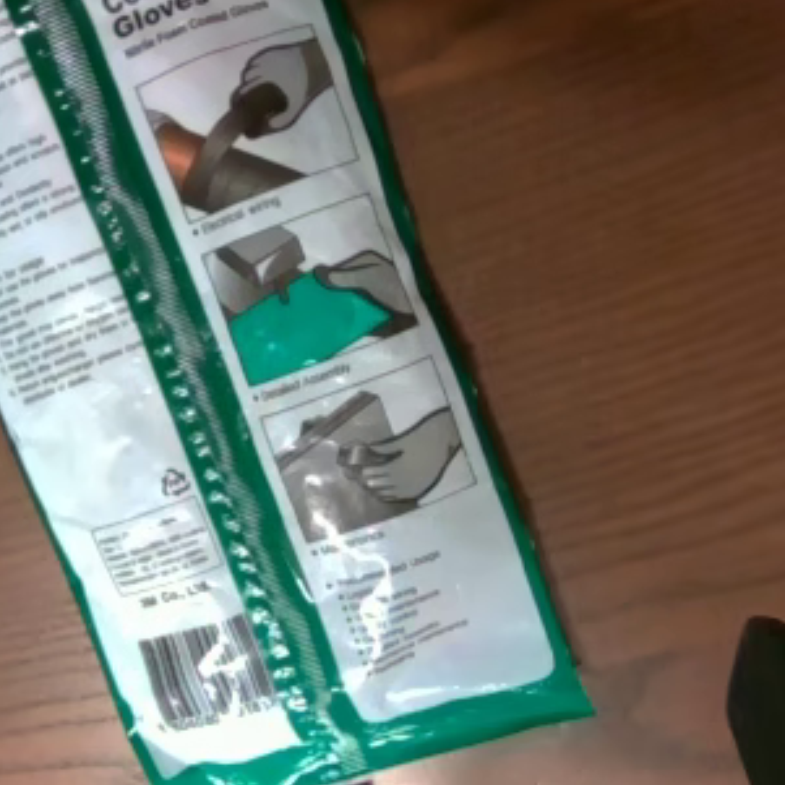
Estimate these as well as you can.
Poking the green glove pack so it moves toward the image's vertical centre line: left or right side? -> left
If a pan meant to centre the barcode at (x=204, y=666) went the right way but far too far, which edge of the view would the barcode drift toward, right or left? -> right
